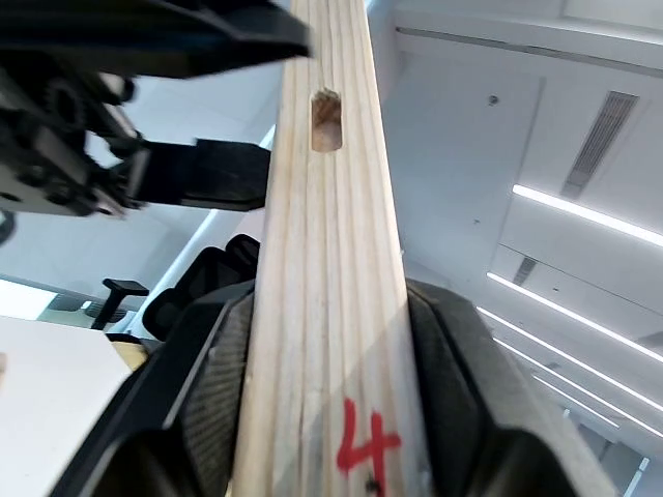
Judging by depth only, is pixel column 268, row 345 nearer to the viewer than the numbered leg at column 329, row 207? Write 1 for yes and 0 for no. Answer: 1
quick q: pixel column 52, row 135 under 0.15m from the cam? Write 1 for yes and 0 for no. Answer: 1
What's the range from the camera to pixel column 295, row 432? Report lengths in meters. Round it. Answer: About 0.07m
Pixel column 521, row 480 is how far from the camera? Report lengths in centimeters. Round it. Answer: About 5cm
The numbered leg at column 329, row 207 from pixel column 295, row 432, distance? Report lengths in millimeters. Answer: About 62mm
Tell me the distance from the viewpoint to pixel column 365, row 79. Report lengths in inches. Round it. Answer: About 5in
